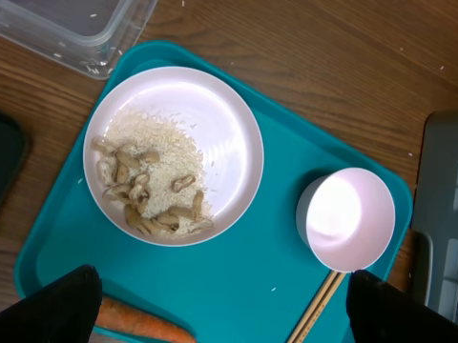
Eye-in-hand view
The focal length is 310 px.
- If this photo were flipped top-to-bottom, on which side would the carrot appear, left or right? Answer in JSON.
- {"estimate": "left"}
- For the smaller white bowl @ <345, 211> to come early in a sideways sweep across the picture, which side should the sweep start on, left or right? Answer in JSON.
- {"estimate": "right"}
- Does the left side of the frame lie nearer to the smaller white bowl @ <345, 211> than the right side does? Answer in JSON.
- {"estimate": "no"}
